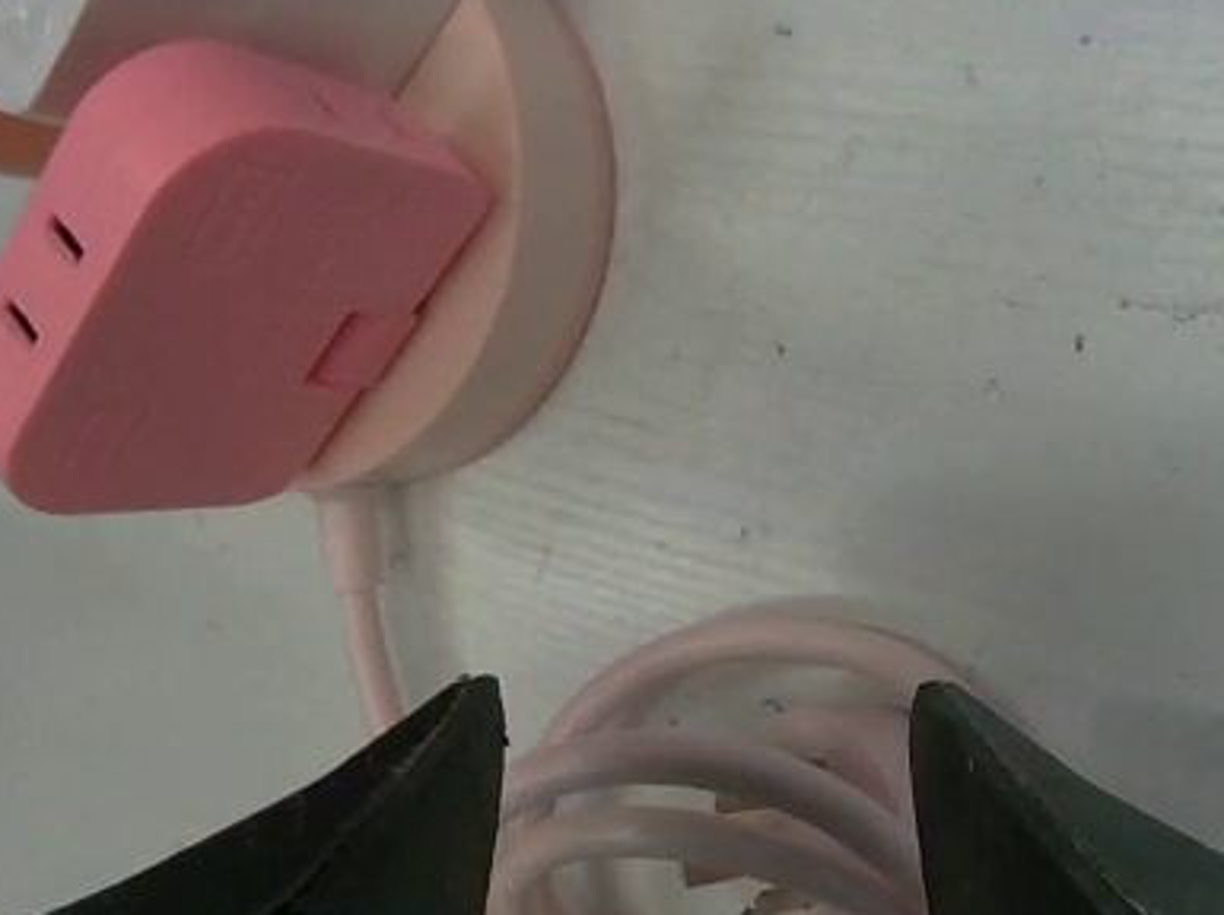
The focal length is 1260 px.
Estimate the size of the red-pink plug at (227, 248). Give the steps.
Physical span ≈ 6.6 cm
Opposite edges: (66, 512), (329, 81)
Span in the image = √((329 − 66)² + (512 − 81)²) = 505 px
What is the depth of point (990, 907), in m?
0.107
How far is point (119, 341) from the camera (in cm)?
14.7
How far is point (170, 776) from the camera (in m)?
0.267
